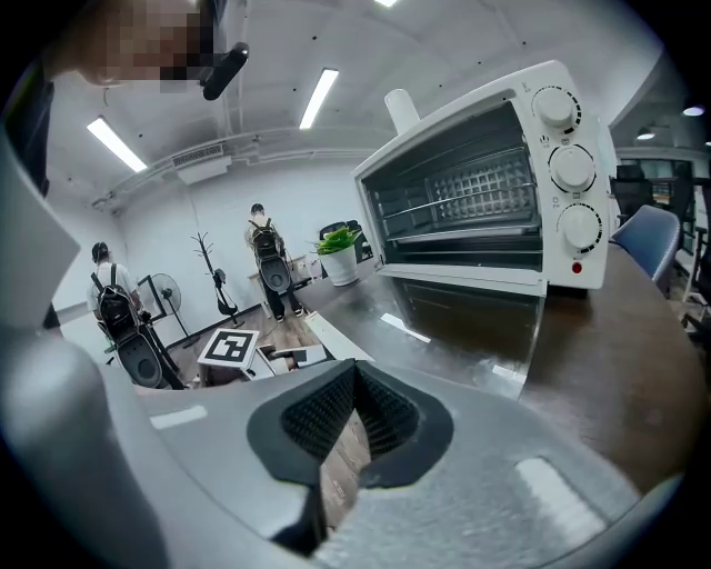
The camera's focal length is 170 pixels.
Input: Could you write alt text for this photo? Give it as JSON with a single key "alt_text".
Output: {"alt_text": "Fisheye view over a gripper toward an open white toaster oven on a dark table, with a potted plant and people wearing backpack-like gear in the room behind."}
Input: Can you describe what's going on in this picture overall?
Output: A gripper with dark textured pads is in the foreground, next to a dark table holding a white toaster oven with its door open and a potted green plant. Behind it is a white-walled room with two people wearing backpack-like gear, a fan and a coat stand. Part of another person, with the face pixelated, shows at the top left.
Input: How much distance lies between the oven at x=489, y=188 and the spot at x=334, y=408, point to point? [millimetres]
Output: 497 mm
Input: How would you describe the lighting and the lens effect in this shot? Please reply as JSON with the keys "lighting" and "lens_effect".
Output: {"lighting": "bright indoor light from ceiling fixtures", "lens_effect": "strong fisheye distortion with dark corners"}
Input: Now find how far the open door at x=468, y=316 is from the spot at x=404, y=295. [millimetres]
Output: 121 mm
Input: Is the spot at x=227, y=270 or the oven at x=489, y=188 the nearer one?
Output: the oven at x=489, y=188
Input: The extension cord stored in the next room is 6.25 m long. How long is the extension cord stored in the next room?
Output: 6.25 m
